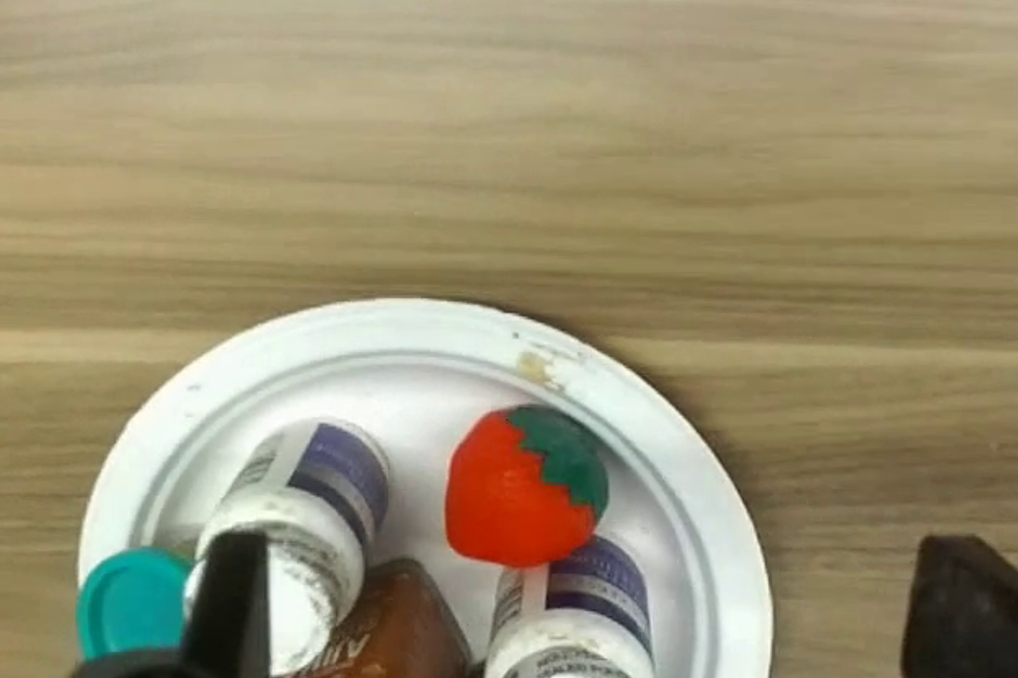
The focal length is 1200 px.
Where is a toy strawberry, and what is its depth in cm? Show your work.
Pixel: (526, 504)
Opposite edges: (447, 486), (607, 486)
Apparent size = 607 − 447 = 160 px
Real size ≈ 4.7 cm
Depth = focal length × real size / apparent size = 1200 × 4.7 / 160 = 35.2 cm
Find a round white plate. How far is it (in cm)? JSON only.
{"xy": [402, 365], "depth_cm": 37.6}
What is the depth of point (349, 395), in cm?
38.3
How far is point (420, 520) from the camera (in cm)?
39.7
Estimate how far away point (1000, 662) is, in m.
0.14
